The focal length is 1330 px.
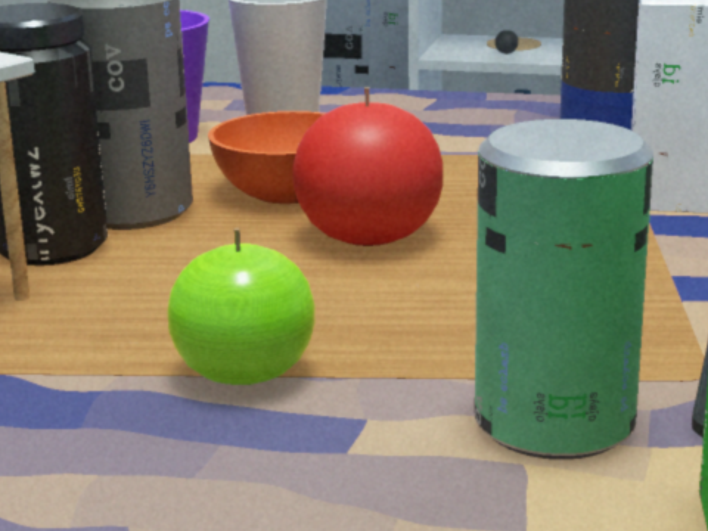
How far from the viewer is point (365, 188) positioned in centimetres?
70.1

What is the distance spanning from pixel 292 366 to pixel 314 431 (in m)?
0.06

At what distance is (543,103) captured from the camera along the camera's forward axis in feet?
3.37

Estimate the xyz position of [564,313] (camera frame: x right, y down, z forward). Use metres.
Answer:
(0.078, 0.018, 0.495)

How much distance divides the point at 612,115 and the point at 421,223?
0.23m

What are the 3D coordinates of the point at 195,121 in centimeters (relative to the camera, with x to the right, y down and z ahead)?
(-11.2, -10.2, 94.3)

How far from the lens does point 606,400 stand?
512 mm

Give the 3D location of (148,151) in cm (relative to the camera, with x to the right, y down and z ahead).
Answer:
(-11.7, -6.5, 75.9)

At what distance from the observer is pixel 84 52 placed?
2.302 ft

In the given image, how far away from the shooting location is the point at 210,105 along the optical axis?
1042 mm

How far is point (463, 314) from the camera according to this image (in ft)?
2.15

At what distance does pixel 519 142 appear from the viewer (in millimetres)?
502

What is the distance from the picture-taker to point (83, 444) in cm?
54.2

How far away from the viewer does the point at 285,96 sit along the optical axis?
2.982 feet
